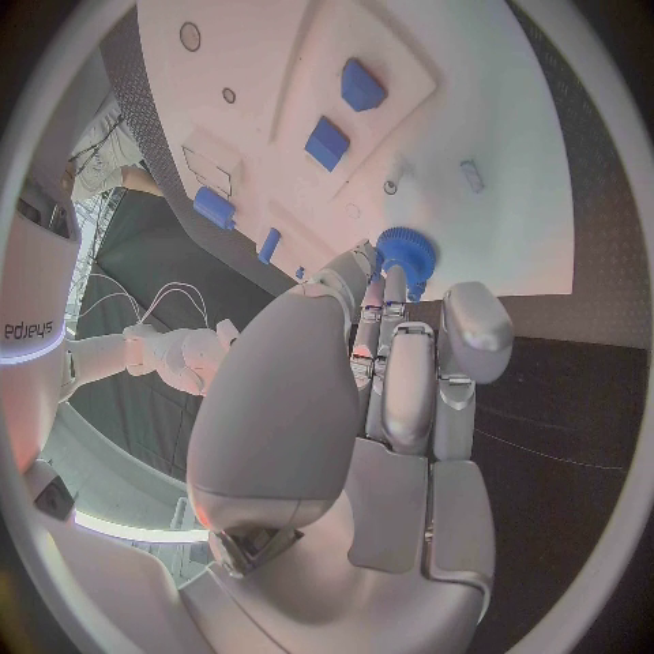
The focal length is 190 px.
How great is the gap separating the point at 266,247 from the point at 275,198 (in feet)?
0.19

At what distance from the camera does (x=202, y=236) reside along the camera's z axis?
0.48 metres

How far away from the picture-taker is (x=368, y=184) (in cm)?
12.7

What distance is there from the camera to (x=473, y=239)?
115 millimetres

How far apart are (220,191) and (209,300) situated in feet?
3.62

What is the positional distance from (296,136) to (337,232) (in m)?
0.10

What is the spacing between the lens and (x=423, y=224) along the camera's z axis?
13.3 centimetres

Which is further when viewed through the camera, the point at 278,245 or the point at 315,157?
the point at 278,245

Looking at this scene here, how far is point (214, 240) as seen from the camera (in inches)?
18.21

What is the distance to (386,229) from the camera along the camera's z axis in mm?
159

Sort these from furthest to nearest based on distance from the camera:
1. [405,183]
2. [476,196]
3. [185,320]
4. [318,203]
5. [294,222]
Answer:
[185,320], [294,222], [318,203], [405,183], [476,196]

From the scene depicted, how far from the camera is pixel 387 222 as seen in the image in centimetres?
15.2

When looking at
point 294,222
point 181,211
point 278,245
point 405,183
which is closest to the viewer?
point 405,183

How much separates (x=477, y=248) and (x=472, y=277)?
34mm

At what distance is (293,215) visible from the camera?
0.20 metres

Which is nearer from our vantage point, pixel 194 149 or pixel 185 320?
pixel 194 149

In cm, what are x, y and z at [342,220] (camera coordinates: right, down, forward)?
(1.3, -8.9, 17.7)

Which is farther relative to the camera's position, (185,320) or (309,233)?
(185,320)

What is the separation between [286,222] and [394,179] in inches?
5.88

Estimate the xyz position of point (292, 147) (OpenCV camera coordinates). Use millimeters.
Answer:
(-31, -117, 121)

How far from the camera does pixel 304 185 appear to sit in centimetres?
15.4

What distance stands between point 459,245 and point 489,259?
0.03 m

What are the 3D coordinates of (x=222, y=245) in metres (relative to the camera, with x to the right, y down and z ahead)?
(-0.320, -0.198, 0.475)
